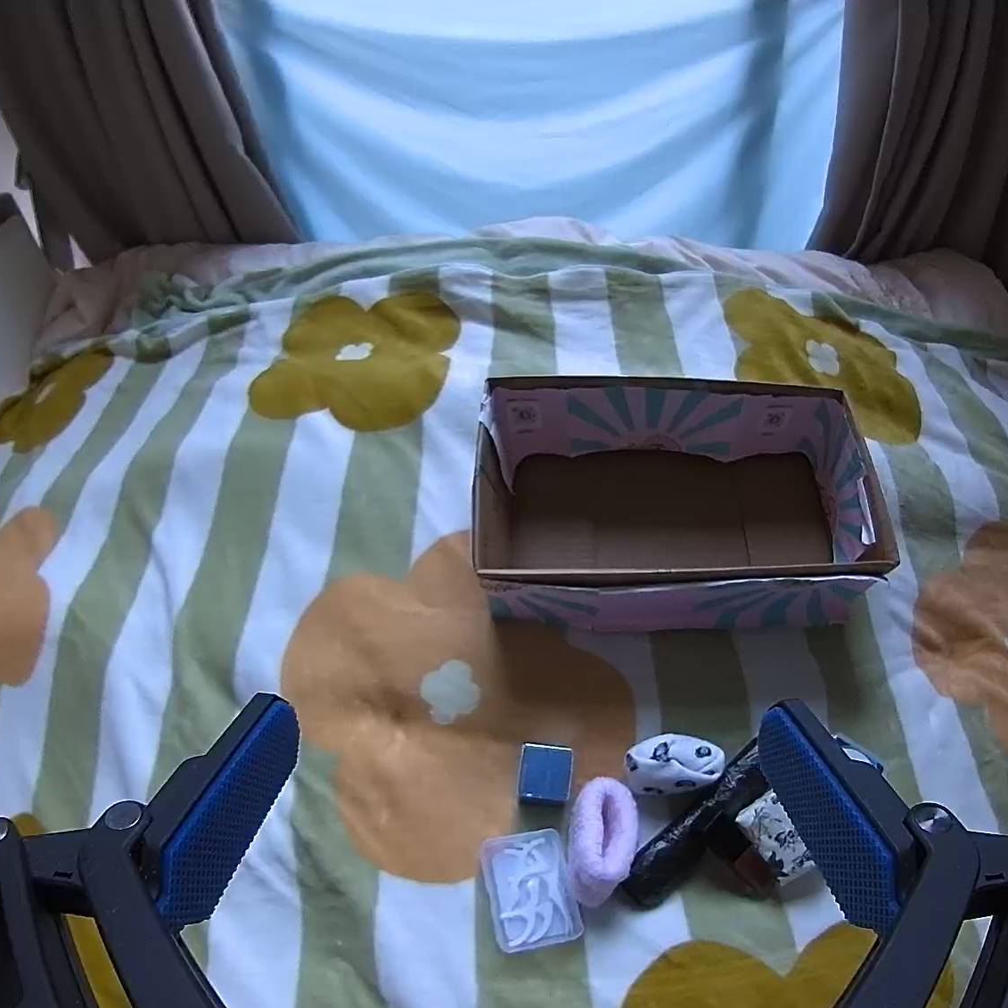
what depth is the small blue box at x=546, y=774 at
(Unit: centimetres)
34.0
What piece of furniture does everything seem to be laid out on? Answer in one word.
bed
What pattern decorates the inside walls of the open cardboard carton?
teal sunburst rays on pink
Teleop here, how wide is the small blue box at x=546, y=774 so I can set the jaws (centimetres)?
3.6
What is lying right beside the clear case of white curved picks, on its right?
a fuzzy pink rolled item
